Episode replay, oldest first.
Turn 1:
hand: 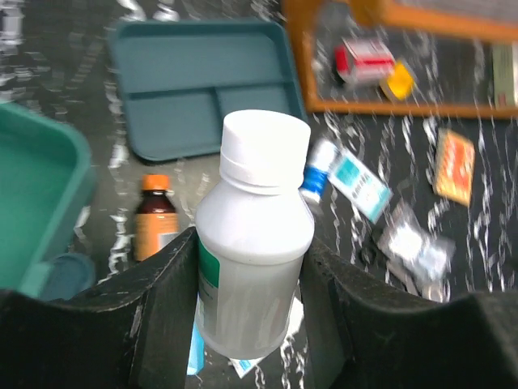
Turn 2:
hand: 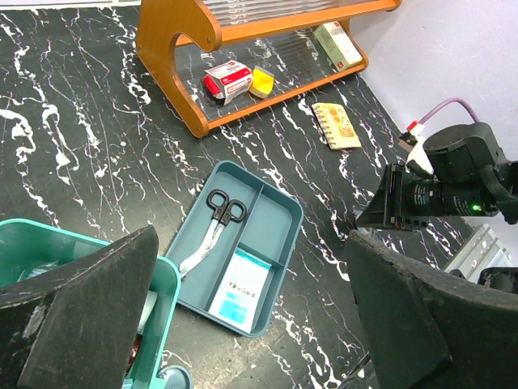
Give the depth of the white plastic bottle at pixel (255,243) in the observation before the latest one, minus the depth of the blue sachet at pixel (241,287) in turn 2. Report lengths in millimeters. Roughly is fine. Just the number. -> -325
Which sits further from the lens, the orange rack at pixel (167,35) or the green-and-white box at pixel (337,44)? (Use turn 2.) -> green-and-white box
